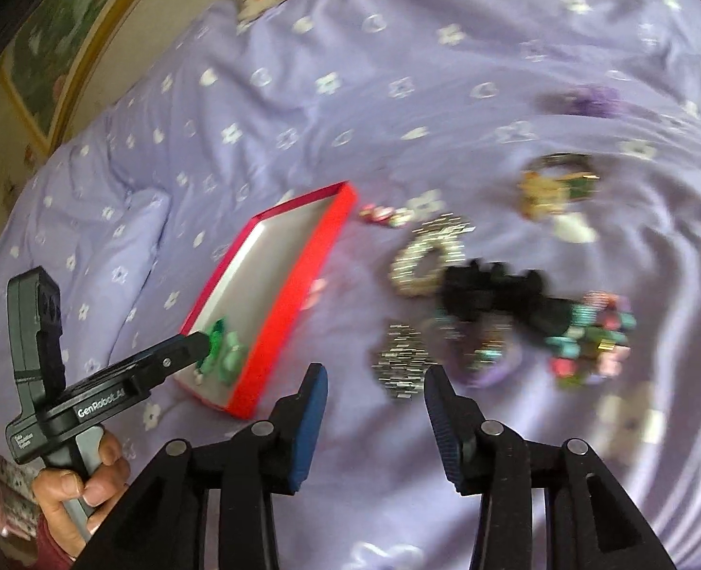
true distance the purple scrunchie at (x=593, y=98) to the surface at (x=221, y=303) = 0.561m
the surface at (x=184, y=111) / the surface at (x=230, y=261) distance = 0.440m
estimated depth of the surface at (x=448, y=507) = 0.109m
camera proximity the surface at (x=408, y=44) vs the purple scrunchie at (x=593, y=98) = the purple scrunchie at (x=593, y=98)
